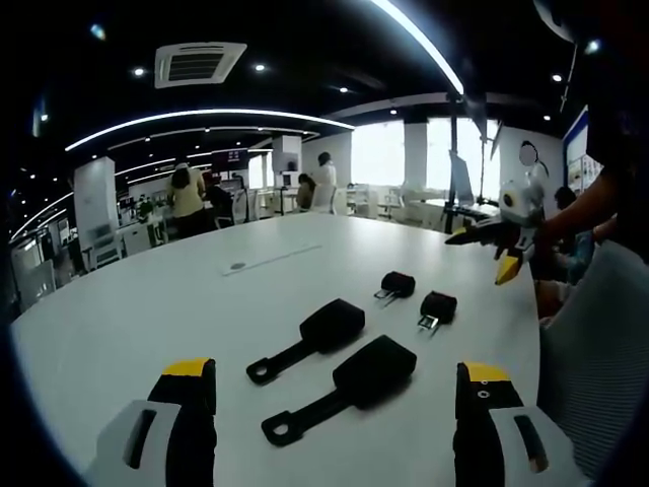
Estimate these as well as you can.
**Question:** How much further from the camera does the spot at pixel (293, 219) appear to be than the spot at pixel (386, 344)?
1. 116.8 cm 2. 251.3 cm 3. 171.3 cm 4. 79.6 cm
**Answer:** 4.

**Question:** How much further from the camera does the spot at pixel (382, 164) appear to be than the spot at pixel (404, 293)?
1. 893.7 cm 2. 422.0 cm 3. 614.1 cm
**Answer:** 2.

**Question:** How much further from the camera does the spot at pixel (283, 167) appear to be than the spot at pixel (217, 417)?
1. 750.7 cm 2. 370.2 cm
**Answer:** 2.

**Question:** Depth to the spot at pixel (503, 364), please.
1. 36.9 cm 2. 18.3 cm
**Answer:** 2.

**Question:** Compute the norm of the vector from the spot at pixel (382, 164) to the spot at pixel (217, 417).
1. 2416.1 cm 2. 1117.2 cm 3. 516.6 cm 4. 238.8 cm
**Answer:** 3.

**Question:** How far is the spot at pixel (283, 167) to the spot at pixel (386, 344)?
1. 423.3 cm 2. 818.1 cm 3. 1581.2 cm
**Answer:** 1.

